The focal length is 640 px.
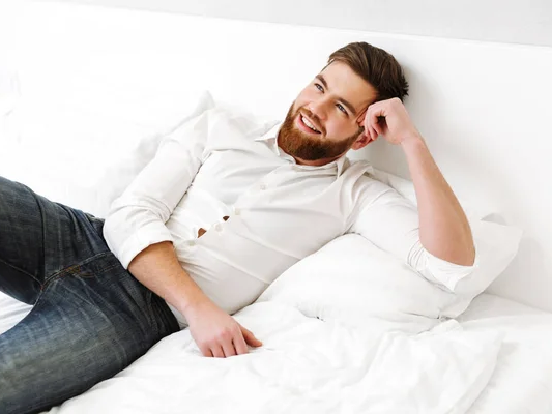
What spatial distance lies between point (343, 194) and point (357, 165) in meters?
0.09

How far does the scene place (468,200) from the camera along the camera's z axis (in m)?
1.42

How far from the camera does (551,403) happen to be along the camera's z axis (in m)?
1.09

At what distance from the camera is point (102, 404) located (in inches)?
42.2

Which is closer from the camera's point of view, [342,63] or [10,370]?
[10,370]

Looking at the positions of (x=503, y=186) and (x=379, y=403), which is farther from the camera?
(x=503, y=186)

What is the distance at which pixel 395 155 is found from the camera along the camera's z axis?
1532 millimetres

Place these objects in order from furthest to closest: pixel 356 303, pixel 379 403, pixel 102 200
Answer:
pixel 102 200, pixel 356 303, pixel 379 403

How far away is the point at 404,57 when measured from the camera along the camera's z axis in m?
1.47

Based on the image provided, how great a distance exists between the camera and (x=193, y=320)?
127 centimetres

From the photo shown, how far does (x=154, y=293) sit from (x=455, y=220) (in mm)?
659

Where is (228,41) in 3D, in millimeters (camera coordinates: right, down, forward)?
(-139, -481, 1856)

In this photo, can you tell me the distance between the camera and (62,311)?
1.26m

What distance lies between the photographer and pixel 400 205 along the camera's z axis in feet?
4.57

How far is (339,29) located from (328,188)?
1.52 ft

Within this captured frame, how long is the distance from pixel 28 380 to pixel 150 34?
1291 millimetres

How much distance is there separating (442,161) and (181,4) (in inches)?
43.2

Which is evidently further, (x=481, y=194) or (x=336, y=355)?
(x=481, y=194)

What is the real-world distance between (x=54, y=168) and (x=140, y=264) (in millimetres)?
565

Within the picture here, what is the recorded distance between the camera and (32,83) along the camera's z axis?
8.16 feet

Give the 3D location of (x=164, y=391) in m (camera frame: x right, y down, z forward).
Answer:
(-0.19, 0.31, 1.07)

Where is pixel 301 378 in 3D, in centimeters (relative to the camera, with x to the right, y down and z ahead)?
(4, 29, 107)

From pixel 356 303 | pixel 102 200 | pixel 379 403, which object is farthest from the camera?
pixel 102 200
